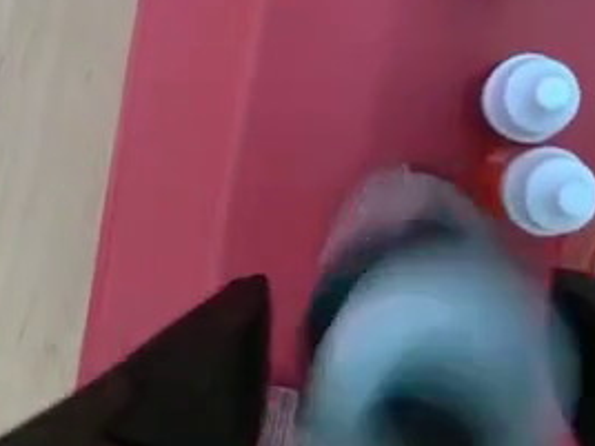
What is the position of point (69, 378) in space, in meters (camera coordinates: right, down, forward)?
(-0.058, 0.039, 0.190)

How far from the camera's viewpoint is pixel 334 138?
176 mm

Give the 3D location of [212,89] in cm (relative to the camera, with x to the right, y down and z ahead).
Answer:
(-2.1, -3.3, 17.6)

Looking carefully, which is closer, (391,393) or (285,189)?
(391,393)

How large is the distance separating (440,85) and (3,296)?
0.401 feet

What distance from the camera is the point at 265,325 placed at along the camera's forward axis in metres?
0.097

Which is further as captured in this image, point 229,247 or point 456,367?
point 229,247

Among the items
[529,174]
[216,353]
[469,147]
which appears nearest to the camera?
[216,353]

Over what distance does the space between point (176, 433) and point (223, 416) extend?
0.047 feet

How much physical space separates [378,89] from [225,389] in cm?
10.9

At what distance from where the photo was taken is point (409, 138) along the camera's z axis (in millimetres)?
173

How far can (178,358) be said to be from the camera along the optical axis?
77 mm

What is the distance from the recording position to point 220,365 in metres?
0.078

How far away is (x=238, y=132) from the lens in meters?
0.177

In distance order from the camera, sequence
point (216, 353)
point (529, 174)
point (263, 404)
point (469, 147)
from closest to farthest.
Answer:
point (216, 353) → point (263, 404) → point (529, 174) → point (469, 147)

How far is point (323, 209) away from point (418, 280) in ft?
0.262

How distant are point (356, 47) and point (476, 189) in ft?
0.148

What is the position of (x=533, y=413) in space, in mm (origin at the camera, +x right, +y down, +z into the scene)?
(31, 25, 95)

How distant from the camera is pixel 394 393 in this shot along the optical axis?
0.320 feet

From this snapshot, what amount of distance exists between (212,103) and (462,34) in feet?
0.208

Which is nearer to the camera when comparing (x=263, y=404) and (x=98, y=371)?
(x=263, y=404)

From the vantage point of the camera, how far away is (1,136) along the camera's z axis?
0.183m

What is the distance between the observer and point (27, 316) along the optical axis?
189 mm
